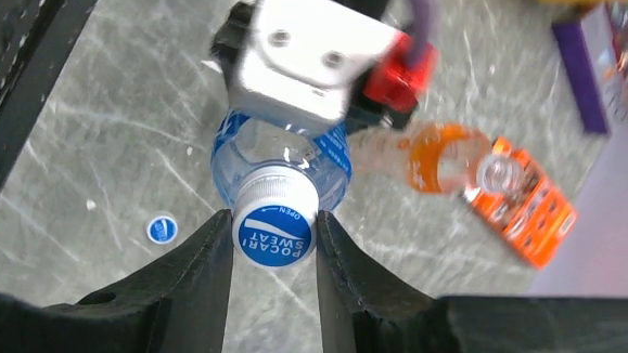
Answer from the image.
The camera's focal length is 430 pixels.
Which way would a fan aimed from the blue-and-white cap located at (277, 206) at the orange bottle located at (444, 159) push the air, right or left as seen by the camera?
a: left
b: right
b
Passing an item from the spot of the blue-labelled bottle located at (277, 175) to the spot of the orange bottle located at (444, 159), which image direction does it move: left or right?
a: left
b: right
b
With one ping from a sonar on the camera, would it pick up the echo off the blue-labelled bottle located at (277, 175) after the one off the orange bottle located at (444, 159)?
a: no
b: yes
a
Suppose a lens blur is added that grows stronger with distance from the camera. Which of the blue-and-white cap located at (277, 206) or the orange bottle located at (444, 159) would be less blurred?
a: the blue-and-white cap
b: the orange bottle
a
